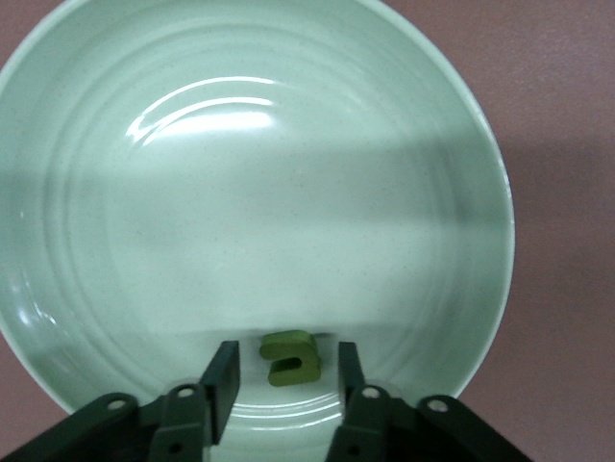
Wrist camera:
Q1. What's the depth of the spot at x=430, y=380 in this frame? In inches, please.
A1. From the viewpoint of this photo, the spot at x=430, y=380 is 5.8 in away.

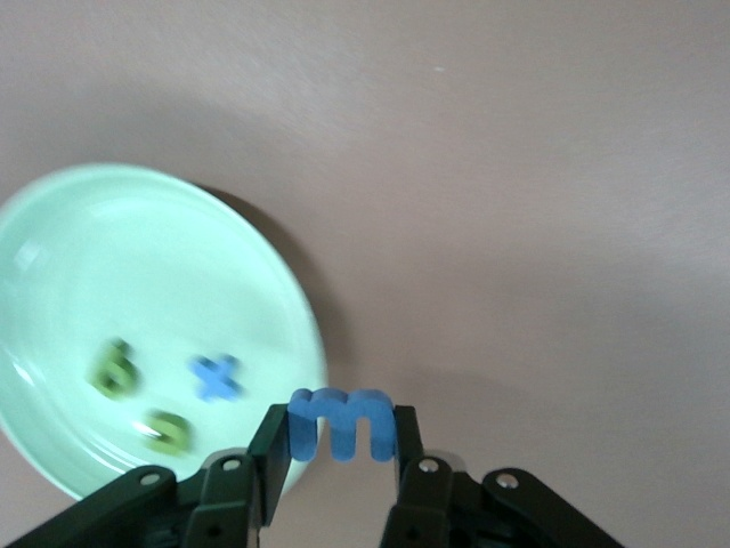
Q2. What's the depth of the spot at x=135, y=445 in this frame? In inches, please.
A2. From the viewpoint of this photo, the spot at x=135, y=445 is 10.4 in away.

